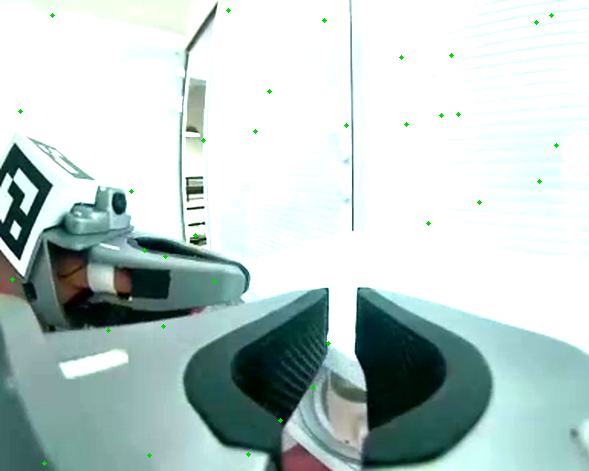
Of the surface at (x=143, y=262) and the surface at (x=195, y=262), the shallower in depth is the surface at (x=143, y=262).
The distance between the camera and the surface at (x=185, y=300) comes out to one hundred forty-three millimetres.
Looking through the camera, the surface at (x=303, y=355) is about ninety-eight millimetres away.
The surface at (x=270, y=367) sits eighty-one millimetres from the camera.
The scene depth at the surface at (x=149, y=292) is one hundred thirty-two millimetres.
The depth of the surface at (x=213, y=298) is one hundred fifty-one millimetres.
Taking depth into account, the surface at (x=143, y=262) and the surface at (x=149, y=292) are eighteen millimetres apart.
